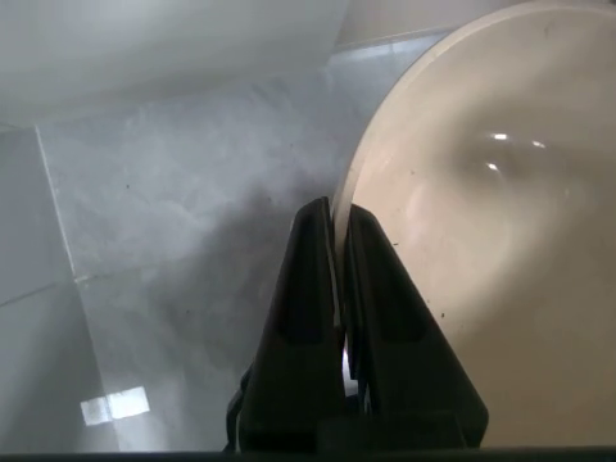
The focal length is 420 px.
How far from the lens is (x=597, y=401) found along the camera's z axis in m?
0.145

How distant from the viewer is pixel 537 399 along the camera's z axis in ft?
0.499

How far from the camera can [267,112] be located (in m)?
0.627

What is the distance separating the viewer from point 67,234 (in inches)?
24.59

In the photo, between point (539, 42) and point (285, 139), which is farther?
point (285, 139)

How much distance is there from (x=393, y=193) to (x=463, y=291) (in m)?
0.054

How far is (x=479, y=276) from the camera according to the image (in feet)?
0.583

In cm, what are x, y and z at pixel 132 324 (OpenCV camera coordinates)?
(-27.8, 14.8, 65.9)

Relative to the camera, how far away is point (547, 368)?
6.20 inches

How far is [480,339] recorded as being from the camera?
0.171 metres

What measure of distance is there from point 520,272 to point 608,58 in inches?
3.32

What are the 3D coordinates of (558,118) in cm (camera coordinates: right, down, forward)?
(9.5, -4.3, 15.9)

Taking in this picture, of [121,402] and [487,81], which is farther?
[121,402]

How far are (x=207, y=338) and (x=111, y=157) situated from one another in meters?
0.316

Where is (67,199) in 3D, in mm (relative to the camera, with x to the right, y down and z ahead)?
(-357, -47, 616)

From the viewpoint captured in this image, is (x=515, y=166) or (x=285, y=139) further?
(x=285, y=139)

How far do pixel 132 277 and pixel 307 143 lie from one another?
1.115ft

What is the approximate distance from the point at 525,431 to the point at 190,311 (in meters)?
0.583

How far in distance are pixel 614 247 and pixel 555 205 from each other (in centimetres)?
2.6

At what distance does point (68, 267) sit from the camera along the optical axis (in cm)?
62.5

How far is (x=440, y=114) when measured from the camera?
0.156m
